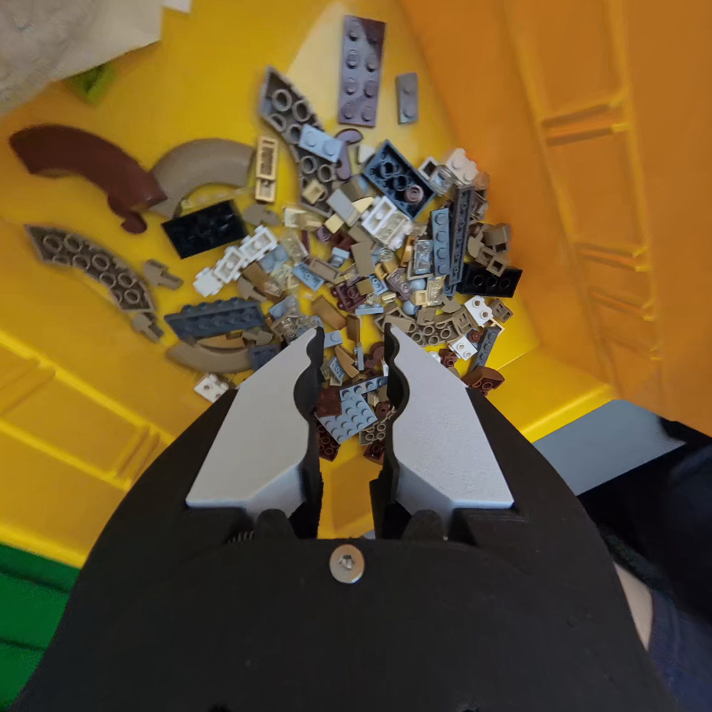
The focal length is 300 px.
Judging by eye, the spot at (106, 267) is 13.7 centimetres from the camera.
The estimated depth of the yellow plastic bin at (96, 404) from the camera is 12.4 centimetres.
The nearer to the camera, of the spot at (238, 375) and the spot at (524, 152), is the spot at (524, 152).
Of the grey studded plate at (352, 414) and the spot at (405, 410), the shallower in depth is the spot at (405, 410).
A string stretched from the spot at (398, 246) to the yellow plastic bin at (96, 404) would measure 15.2 centimetres.
